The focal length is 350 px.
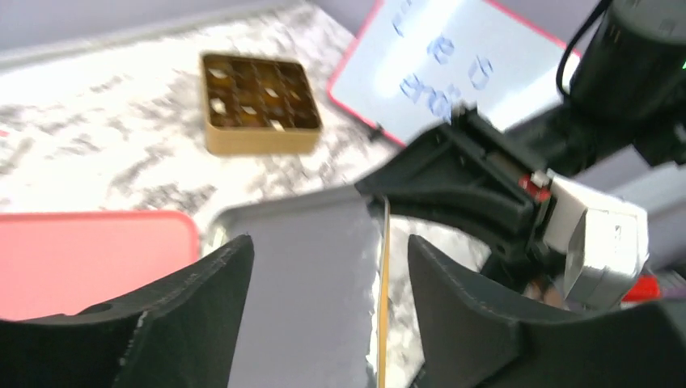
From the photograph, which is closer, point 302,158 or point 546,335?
point 546,335

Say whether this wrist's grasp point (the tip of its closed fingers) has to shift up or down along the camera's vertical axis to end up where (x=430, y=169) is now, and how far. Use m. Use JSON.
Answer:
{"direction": "up", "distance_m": 0.040}

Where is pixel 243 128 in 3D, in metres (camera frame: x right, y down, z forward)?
(-0.160, -0.107, 0.542)

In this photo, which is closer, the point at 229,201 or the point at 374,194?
the point at 374,194

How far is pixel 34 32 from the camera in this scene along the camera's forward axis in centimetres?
52.9

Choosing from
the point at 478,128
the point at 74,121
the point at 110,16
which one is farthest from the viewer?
the point at 110,16

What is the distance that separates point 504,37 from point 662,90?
0.483 meters

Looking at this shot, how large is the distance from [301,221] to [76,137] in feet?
1.352

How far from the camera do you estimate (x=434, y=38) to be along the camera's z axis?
2.108 feet

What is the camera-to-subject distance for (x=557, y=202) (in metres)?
0.209

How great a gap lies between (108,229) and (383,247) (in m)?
0.366

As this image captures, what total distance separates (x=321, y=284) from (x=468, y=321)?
176mm

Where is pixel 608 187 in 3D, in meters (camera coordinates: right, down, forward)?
(0.563, -0.024, 0.744)

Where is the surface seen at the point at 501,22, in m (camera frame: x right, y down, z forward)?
(0.279, -0.317, 0.625)

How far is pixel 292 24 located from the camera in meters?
0.824

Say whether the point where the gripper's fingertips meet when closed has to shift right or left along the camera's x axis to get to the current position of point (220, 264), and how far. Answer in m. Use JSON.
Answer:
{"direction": "left", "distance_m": 0.031}

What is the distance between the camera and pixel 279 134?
546 millimetres

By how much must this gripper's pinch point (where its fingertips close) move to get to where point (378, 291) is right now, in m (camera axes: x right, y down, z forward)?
(0.029, 0.042, 0.080)

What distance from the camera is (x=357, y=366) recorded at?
0.207 meters

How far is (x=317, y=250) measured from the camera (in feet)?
0.840

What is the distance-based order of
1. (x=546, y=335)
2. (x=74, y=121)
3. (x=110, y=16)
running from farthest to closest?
(x=110, y=16), (x=74, y=121), (x=546, y=335)

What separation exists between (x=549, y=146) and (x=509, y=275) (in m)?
0.405

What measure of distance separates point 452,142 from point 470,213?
53 mm

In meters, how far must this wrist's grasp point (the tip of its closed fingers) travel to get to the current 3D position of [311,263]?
0.109

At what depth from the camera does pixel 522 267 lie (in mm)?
573

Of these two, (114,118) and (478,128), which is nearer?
(478,128)

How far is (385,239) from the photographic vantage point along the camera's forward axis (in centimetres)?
24.6
